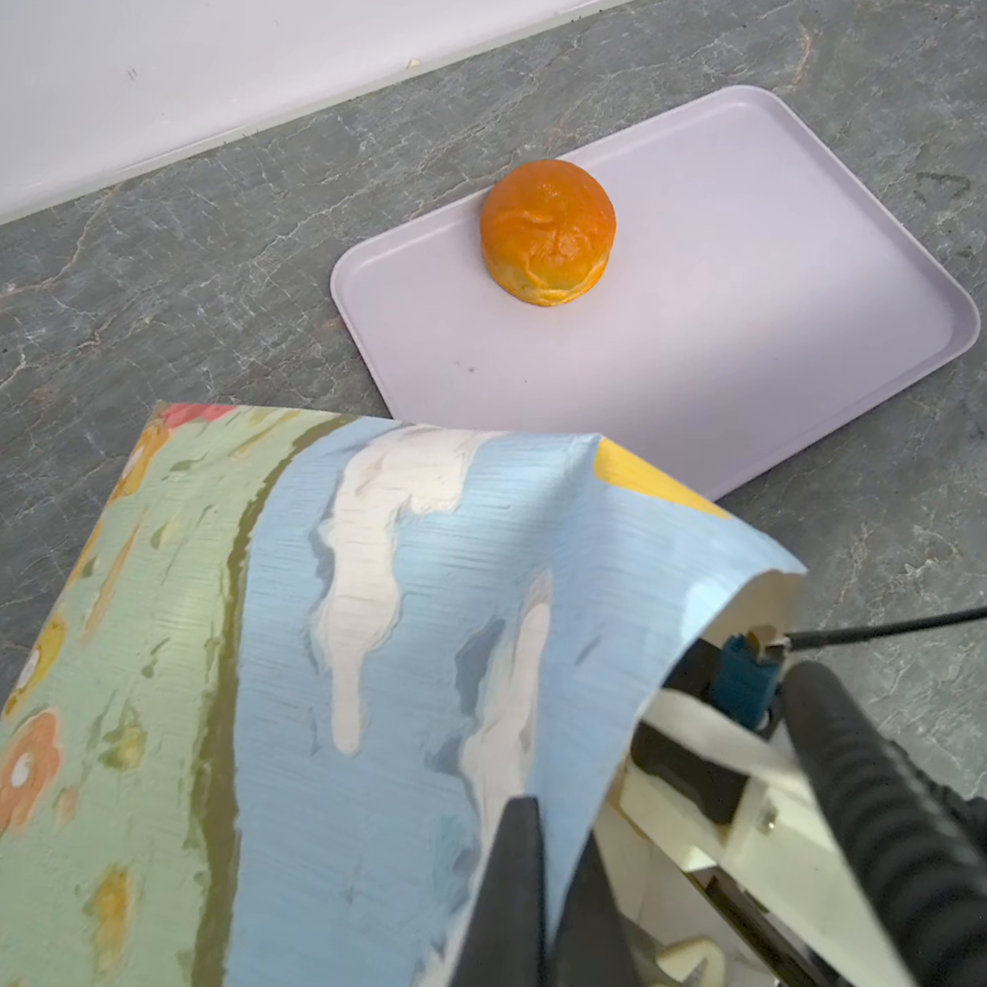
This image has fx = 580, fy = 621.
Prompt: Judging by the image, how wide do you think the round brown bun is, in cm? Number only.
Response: 8.8

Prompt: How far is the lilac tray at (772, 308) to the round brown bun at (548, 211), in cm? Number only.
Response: 16.6

